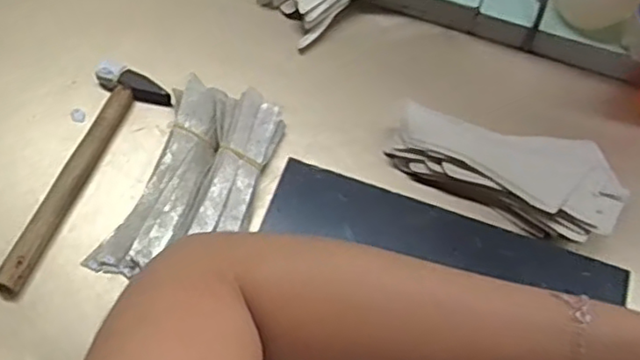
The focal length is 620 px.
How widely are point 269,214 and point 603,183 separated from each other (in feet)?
0.97

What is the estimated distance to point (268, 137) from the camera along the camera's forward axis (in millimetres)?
599

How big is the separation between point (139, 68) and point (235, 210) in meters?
0.20

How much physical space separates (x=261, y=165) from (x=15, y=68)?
0.948 ft

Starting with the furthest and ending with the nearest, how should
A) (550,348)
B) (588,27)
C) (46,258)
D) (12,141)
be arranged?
(588,27) → (12,141) → (46,258) → (550,348)

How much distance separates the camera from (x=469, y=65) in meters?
0.70

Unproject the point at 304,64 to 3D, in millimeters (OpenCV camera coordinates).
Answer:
(-22, -122, 679)

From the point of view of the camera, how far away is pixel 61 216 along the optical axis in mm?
545

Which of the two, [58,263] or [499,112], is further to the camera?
[499,112]

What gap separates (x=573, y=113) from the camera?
69.4 centimetres

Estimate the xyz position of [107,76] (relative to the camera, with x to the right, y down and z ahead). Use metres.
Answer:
(-0.217, -0.106, 0.609)

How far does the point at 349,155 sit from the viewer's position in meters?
0.63

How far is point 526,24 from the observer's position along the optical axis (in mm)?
694

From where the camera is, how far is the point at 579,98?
696mm

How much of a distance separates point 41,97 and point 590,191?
0.53 meters

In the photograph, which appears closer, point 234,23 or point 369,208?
point 369,208

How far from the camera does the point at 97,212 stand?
560 mm

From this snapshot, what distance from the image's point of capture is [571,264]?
57.8 cm

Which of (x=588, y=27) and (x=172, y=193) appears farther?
(x=588, y=27)

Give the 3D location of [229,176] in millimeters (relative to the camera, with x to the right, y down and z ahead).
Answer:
(-86, -3, 569)

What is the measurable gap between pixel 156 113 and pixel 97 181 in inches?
3.68

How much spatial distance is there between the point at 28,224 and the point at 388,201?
0.33 m

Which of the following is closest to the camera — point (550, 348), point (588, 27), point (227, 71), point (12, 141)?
point (550, 348)
